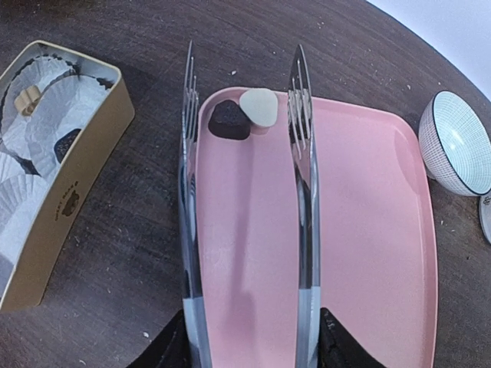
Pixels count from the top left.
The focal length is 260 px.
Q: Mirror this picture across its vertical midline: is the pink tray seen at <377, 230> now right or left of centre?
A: left
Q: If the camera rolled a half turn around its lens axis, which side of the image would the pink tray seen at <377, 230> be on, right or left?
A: left
